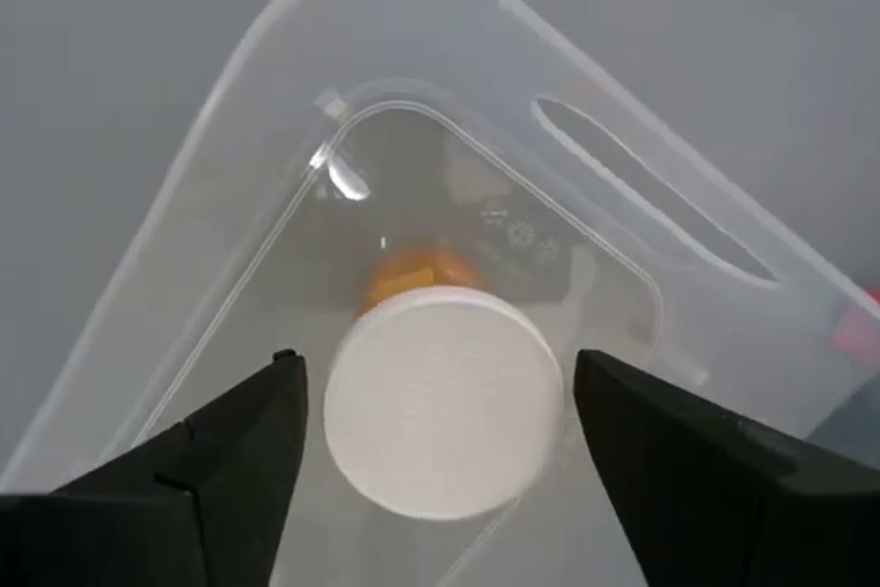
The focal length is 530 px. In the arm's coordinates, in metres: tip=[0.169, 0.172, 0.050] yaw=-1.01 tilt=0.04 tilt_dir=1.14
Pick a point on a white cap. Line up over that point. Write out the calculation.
White cap: at (444, 395)
Where the gripper would land: (454, 379)
Offset right in the image ≈ -0.003 m
Offset up in the image ≈ 0.004 m
Image right, in the arm's axes = (cos(yaw), sin(yaw)) = (cos(-1.01), sin(-1.01)) = (0.532, -0.847)
Image up, in the arm's axes = (-sin(yaw), cos(yaw)) = (0.847, 0.532)
Move = offset right × image right + offset up × image up = -0.003 × (0.532, -0.847) + 0.004 × (0.847, 0.532) = (0.002, 0.005) m
Goal = tip + move = (0.169, 0.172) + (0.002, 0.005) = (0.171, 0.177) m
Length of the move = √(0.002² + 0.005²) = 0.005 m
Lined up to begin with (within 0.02 m)? 0.005 < 0.02, so yes
